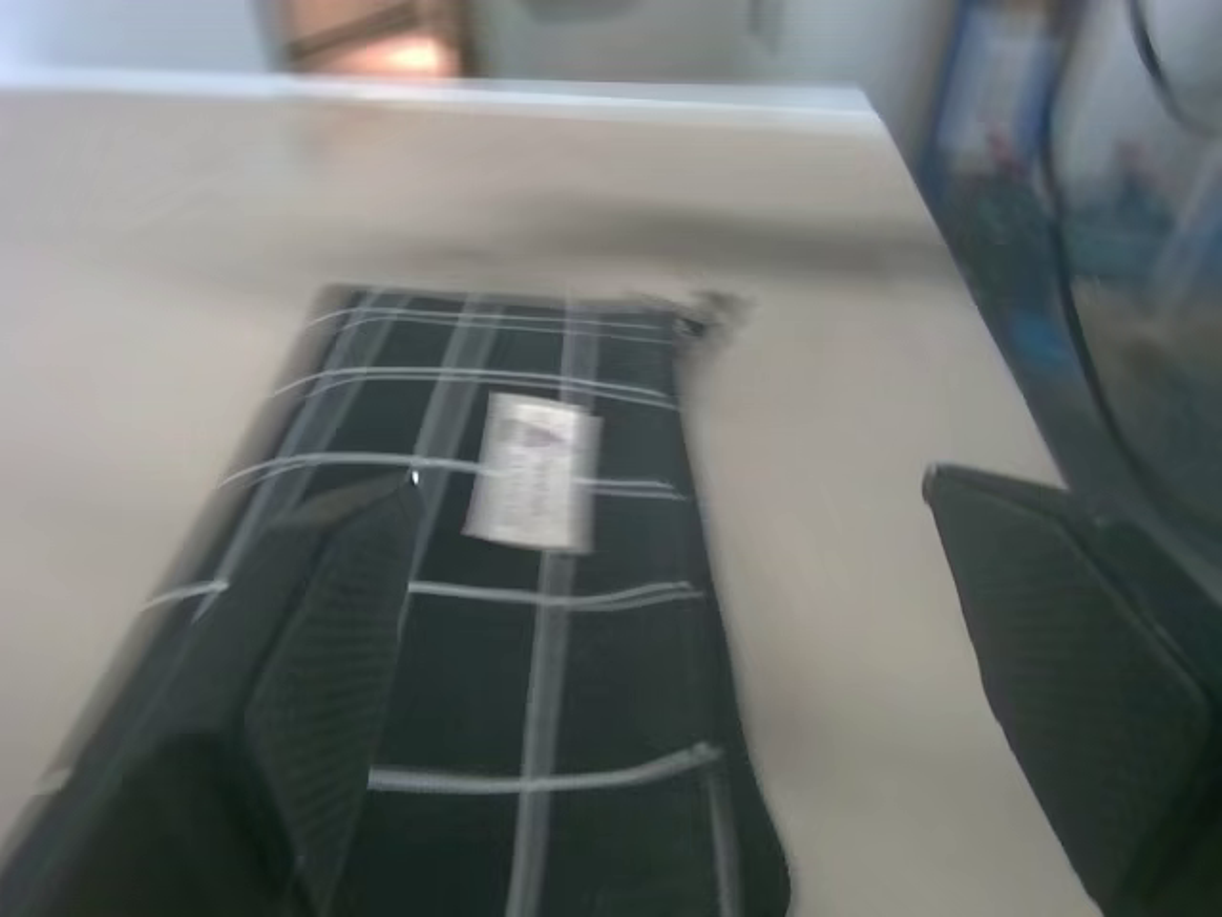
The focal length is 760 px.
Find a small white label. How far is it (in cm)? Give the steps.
Location: (541, 444)
Edge pixels: (481, 463), (586, 482)
Apparent size = √((586 - 481)² + (482 - 463)²) = 107 px
Real size ≈ 3.2 cm
Depth = focal length × real size / apparent size = 760 × 3.2 / 107 = 22.7 cm
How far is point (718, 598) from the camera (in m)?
0.20
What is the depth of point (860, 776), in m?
0.17
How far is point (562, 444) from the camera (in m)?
0.24
